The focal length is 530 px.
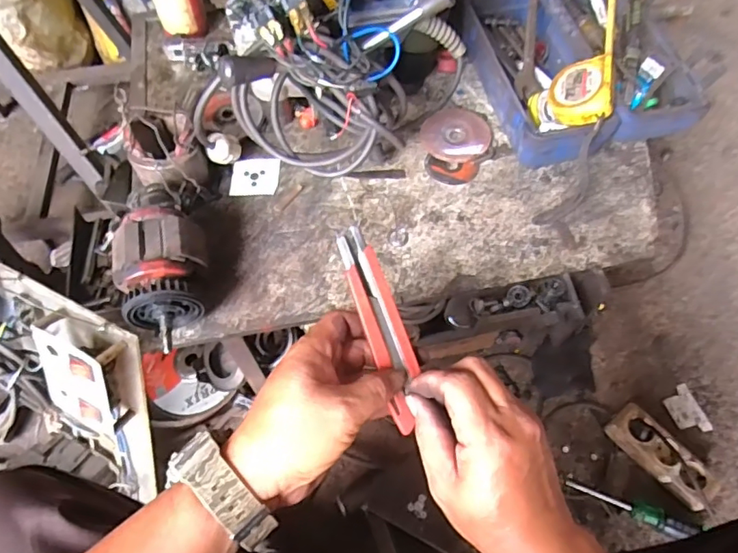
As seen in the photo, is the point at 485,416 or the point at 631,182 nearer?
the point at 485,416

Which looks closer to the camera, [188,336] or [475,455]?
[475,455]

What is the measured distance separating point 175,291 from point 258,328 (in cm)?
9.8

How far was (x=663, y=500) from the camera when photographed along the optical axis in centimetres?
75.0

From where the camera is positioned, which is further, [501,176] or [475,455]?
[501,176]

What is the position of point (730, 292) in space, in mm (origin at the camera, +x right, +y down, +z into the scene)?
(633, 28, 927)

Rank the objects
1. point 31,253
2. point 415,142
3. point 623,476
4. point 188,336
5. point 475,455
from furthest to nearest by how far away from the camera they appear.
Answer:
1. point 31,253
2. point 623,476
3. point 415,142
4. point 188,336
5. point 475,455

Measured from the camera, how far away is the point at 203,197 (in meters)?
0.639

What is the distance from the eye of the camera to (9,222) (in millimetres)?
957

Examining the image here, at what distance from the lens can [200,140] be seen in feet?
1.980

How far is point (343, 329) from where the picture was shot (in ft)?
1.256

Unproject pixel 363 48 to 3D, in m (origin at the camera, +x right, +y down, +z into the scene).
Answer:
(-0.006, -0.234, 0.544)

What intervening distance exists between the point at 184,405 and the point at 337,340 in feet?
1.682

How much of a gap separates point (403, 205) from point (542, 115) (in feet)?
0.673

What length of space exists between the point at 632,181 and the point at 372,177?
32.8cm

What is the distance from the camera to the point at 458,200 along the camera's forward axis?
655 mm

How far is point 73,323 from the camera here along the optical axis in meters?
0.559

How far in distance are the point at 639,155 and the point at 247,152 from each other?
50.8 cm

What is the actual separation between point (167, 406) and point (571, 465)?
61.0cm

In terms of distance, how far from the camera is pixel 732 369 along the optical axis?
84.5 centimetres

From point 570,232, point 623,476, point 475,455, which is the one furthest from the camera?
point 623,476

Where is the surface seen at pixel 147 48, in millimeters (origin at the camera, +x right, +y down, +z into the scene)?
(-323, -332, 775)

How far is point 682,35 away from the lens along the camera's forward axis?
1222mm
